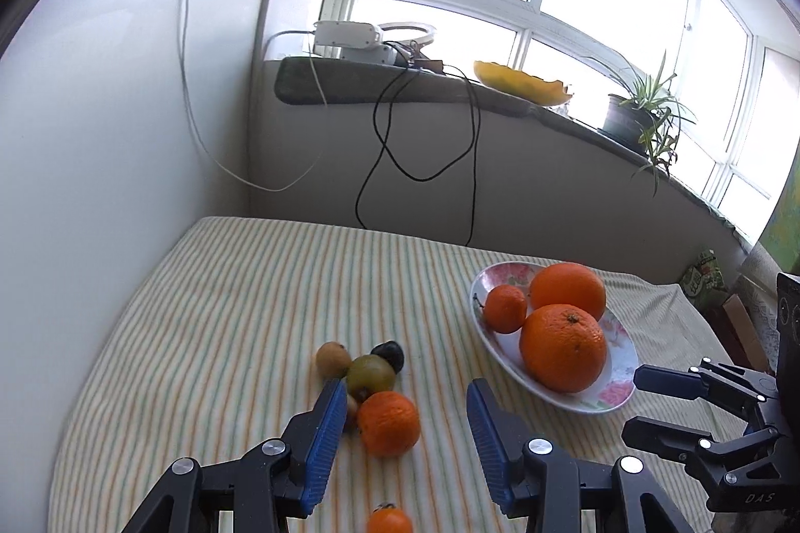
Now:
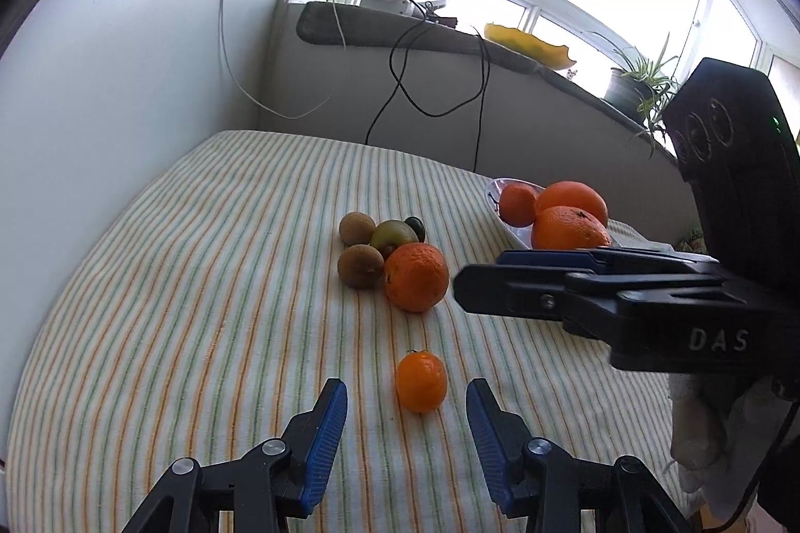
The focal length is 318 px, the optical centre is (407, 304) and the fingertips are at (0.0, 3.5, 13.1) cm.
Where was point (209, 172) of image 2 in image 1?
[189, 283]
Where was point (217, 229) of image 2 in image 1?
[200, 363]
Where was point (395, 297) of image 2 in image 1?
[368, 450]
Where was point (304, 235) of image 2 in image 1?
[282, 368]
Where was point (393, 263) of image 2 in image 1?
[363, 420]
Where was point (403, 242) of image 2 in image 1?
[375, 386]
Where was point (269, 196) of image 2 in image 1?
[248, 315]
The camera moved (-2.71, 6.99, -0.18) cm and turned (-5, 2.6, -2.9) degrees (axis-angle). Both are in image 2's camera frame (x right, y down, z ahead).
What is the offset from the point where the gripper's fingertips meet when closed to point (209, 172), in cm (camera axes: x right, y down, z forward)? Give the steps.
Match in image 1: (189, 283)
Lens distortion: too large to triangulate
Depth by eye ≈ 23.5 cm
Right of the camera ≈ -18.4 cm
Down from the camera ≈ -12.2 cm
Offset = (right, down, depth) - fingertips = (-18.4, -12.2, 23.5) - (0.0, 3.5, 13.1) = (-18.4, -15.7, 10.4) cm
Is that point where the fingertips would close? no
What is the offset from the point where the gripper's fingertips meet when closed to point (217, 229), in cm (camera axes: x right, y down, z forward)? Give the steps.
Match in image 1: (200, 363)
Lens distortion: too large to triangulate
Depth by eye ≈ 18.8 cm
Right of the camera ≈ -13.2 cm
Down from the camera ≈ -5.2 cm
Offset = (right, down, depth) - fingertips = (-13.2, -5.2, 18.8) - (0.0, 3.5, 13.1) = (-13.2, -8.7, 5.7) cm
Is that point where the fingertips would close? no
